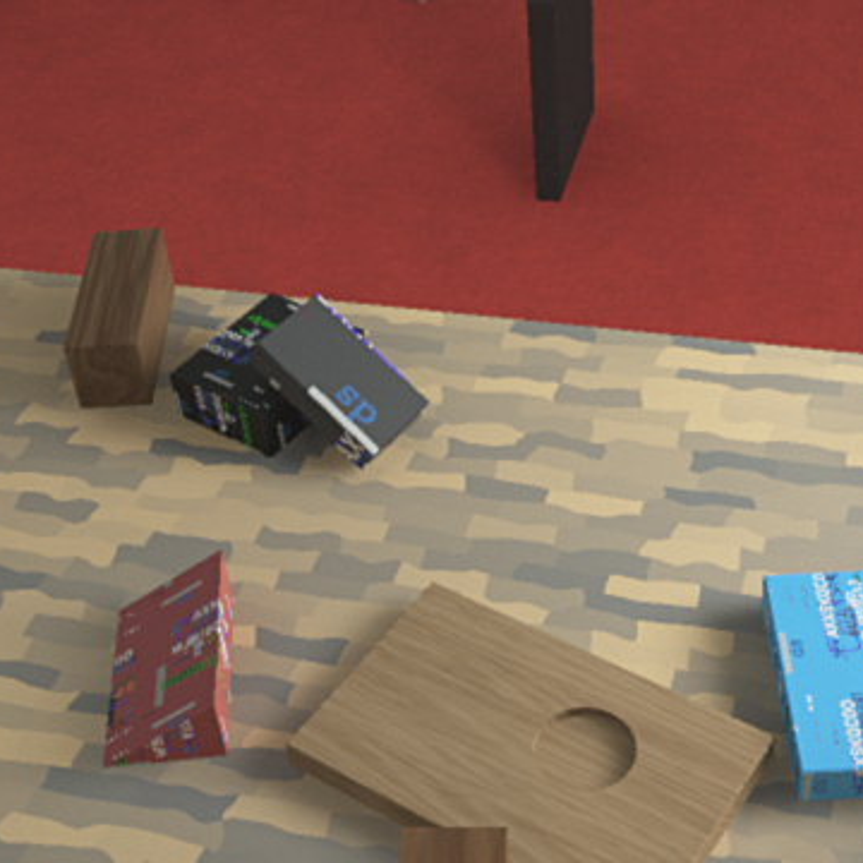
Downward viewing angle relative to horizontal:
41°
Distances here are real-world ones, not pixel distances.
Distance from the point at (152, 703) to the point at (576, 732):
6 in
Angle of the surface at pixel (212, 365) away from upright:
90°
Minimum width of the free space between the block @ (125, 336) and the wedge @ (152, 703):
5 in
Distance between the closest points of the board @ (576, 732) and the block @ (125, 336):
8 in
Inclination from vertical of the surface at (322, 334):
58°
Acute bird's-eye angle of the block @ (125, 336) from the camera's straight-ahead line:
4°
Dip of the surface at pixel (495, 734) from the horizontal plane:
0°
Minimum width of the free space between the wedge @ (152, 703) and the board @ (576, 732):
1 in
